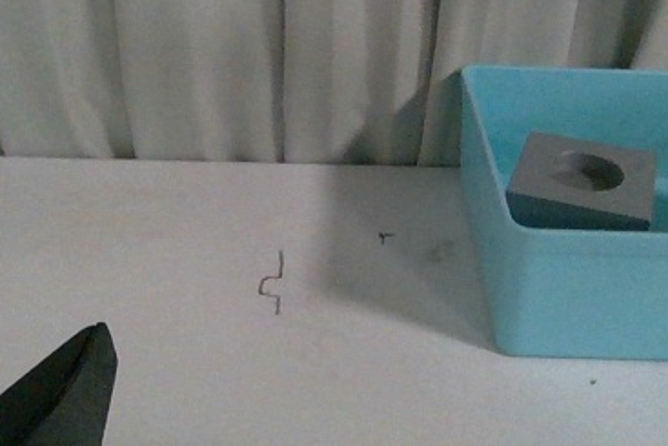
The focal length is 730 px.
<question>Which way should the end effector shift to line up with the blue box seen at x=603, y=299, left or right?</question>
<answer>From the hand's current position, the blue box seen at x=603, y=299 is to the right.</answer>
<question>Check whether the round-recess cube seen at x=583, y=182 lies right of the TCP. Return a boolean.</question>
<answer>true</answer>
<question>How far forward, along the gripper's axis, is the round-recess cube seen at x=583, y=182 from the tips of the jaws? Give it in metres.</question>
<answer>Ignoring sideways offset, the round-recess cube seen at x=583, y=182 is ahead of the fingertips along the tool axis by 0.347 m.</answer>
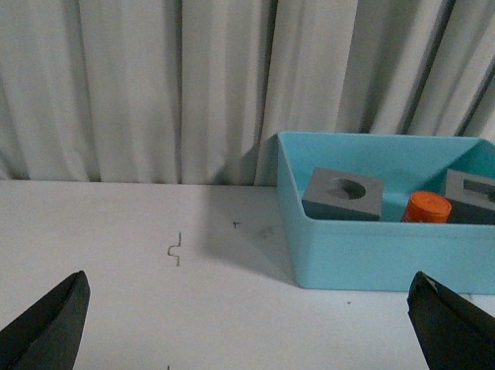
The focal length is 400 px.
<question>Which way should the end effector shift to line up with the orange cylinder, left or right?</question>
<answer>From the hand's current position, the orange cylinder is to the right.</answer>
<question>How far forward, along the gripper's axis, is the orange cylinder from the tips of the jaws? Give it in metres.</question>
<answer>Ignoring sideways offset, the orange cylinder is ahead of the fingertips along the tool axis by 0.307 m.</answer>
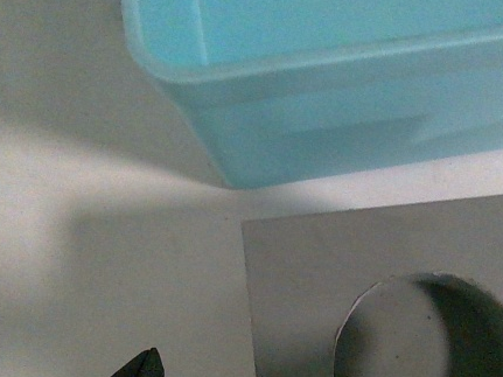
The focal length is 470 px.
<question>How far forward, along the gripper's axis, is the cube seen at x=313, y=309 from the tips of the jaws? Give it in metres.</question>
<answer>Ignoring sideways offset, the cube is ahead of the fingertips along the tool axis by 0.019 m.</answer>
